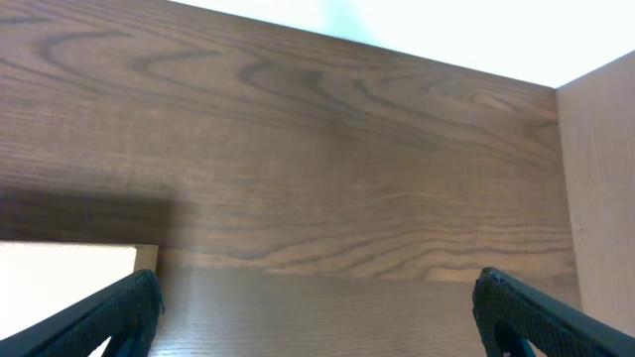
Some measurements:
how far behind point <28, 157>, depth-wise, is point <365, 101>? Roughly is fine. ~124 mm
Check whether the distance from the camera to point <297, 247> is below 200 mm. No
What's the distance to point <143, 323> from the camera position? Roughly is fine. ~88 mm
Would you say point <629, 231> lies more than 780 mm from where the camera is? No
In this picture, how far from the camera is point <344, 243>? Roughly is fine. ~430 mm
